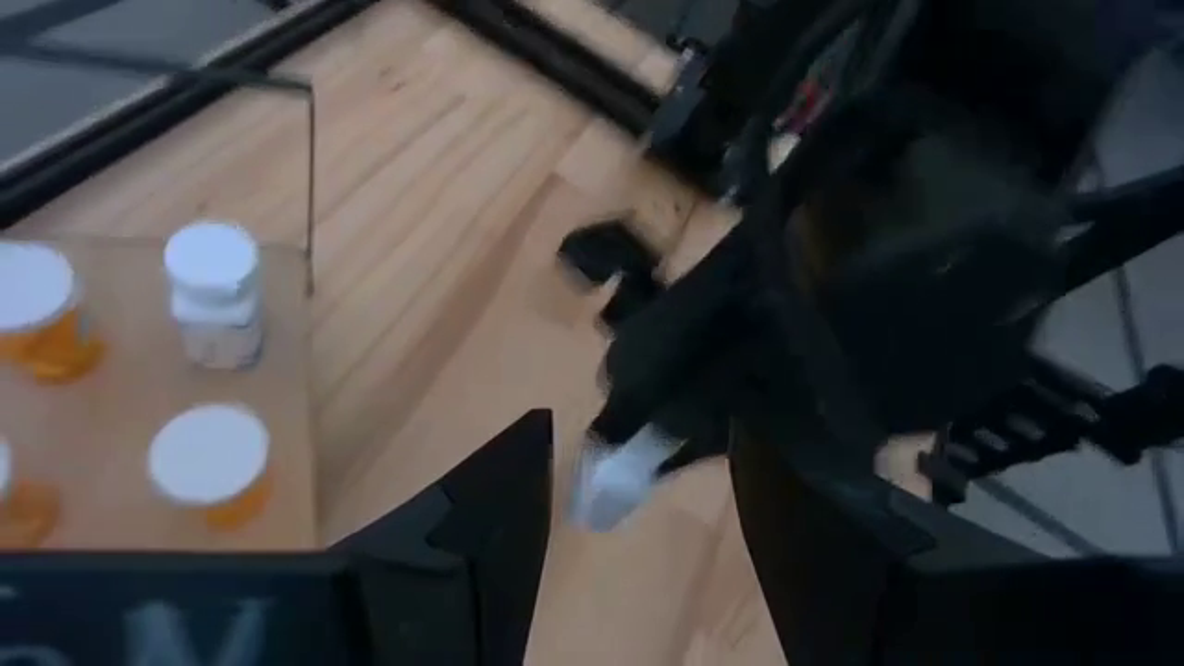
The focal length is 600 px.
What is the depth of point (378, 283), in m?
0.458
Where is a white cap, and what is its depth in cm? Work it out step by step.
Position in the image: (208, 454)
Edges: (204, 506), (212, 404)
Size in the image = √((212 - 204)² + (506 - 404)²) = 102 px
Physical size ≈ 4.6 cm
Depth = focal length × physical size / size in the image = 600 × 4.6 / 102 = 27.1 cm
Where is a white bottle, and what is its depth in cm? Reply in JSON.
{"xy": [211, 250], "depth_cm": 28.8}
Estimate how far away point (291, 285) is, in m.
0.385
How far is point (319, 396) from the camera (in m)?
0.400
